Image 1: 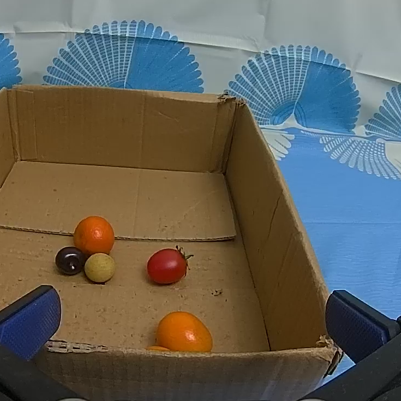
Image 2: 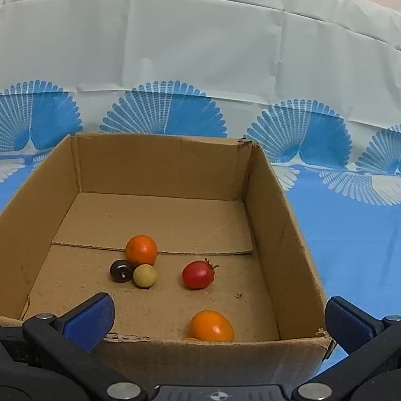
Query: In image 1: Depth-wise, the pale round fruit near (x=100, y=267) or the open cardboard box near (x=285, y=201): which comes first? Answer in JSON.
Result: {"answer": "open cardboard box"}
